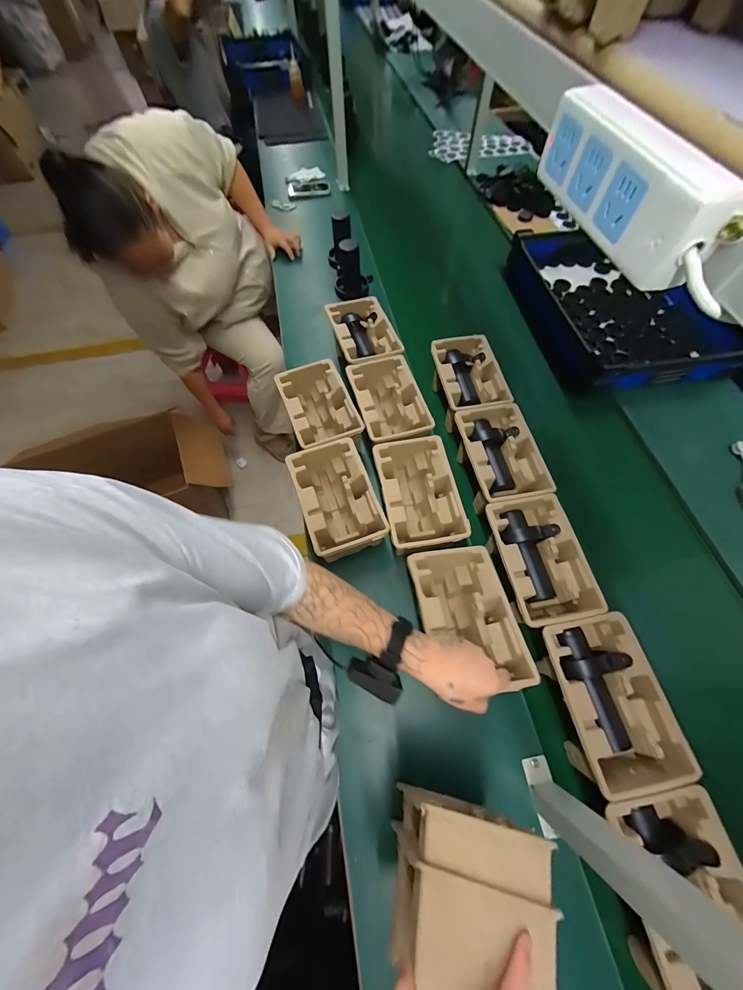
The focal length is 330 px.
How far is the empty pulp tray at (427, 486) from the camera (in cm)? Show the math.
Opposite edges: (411, 439), (435, 546)
Physical span ~ 23.7 cm
Span in pixels = sqrt((435 - 411)**2 + (546 - 439)**2) = 110 px
Distance from the camera = focal length * physical span / span in pixels = 330 * 23.7 / 110 = 71.1 cm
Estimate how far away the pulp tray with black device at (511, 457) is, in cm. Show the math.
Opposite edges: (489, 403), (515, 496)
Physical span ~ 21.6 cm
Span in pixels = sqrt((515 - 489)**2 + (496 - 403)**2) = 97 px
Distance from the camera = focal length * physical span / span in pixels = 330 * 21.6 / 97 = 73.5 cm
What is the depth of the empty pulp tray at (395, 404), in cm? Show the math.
Opposite edges: (377, 359), (404, 439)
Physical span ~ 20.9 cm
Span in pixels = sqrt((404 - 377)**2 + (439 - 359)**2) = 84 px
Distance from the camera = focal length * physical span / span in pixels = 330 * 20.9 / 84 = 82.1 cm
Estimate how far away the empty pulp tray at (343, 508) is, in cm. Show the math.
Opposite edges: (319, 445), (356, 552)
Physical span ~ 24.1 cm
Span in pixels = sqrt((356 - 319)**2 + (552 - 445)**2) = 113 px
Distance from the camera = focal length * physical span / span in pixels = 330 * 24.1 / 113 = 70.4 cm
